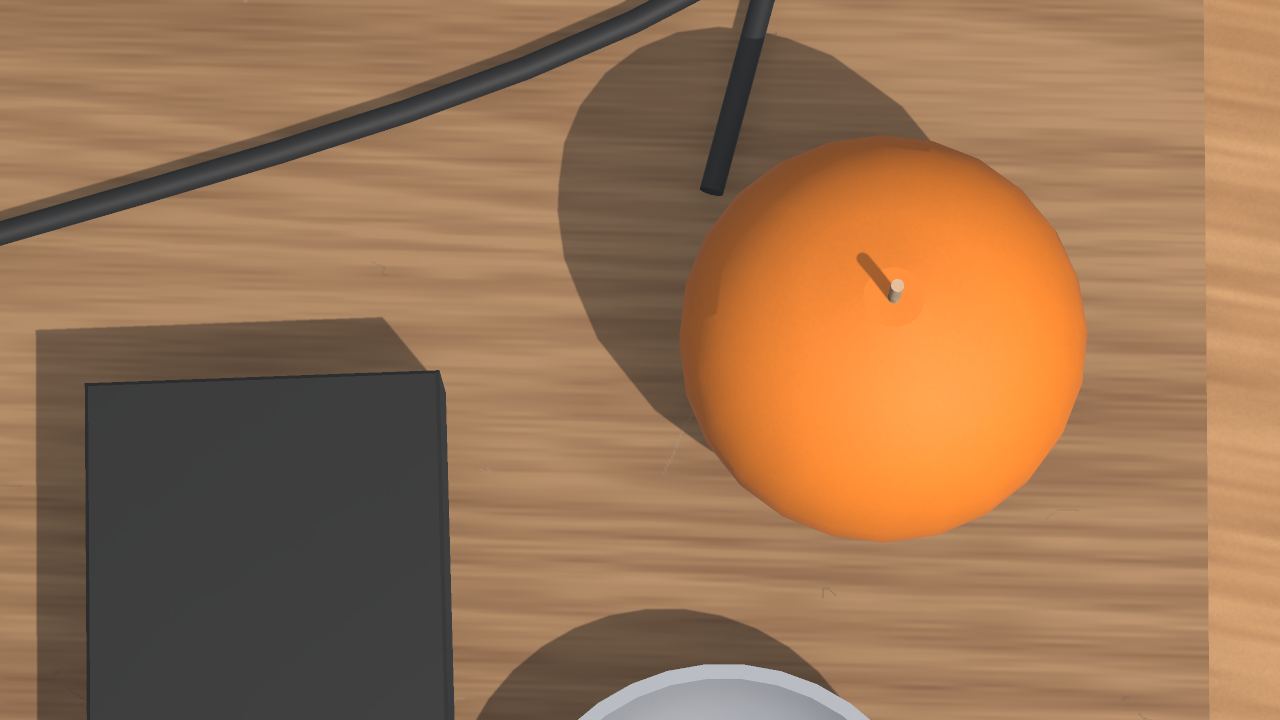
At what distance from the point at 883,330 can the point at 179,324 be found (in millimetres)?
165

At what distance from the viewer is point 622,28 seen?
783 millimetres

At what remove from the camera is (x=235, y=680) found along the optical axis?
0.734 metres

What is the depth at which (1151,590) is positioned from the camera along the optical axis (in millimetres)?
763

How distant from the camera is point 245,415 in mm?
745

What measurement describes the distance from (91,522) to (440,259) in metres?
0.096

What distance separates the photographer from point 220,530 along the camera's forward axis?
74.1 cm

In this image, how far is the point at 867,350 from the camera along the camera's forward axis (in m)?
0.697

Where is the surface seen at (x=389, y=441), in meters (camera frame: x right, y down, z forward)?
(-0.051, 0.017, 0.744)

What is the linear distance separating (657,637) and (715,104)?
0.383 ft

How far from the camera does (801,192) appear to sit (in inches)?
28.07

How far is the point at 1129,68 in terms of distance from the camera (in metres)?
0.786

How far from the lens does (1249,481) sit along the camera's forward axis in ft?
2.521

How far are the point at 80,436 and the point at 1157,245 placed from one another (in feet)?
0.768

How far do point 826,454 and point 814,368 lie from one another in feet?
0.058

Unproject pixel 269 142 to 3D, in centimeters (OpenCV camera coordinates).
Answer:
(-8.0, -4.7, 78.1)

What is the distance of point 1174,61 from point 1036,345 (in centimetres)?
10.8

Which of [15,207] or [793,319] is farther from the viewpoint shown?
[15,207]

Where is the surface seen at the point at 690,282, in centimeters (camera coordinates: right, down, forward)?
(1.0, -1.6, 72.9)

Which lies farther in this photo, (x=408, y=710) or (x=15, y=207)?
(x=15, y=207)
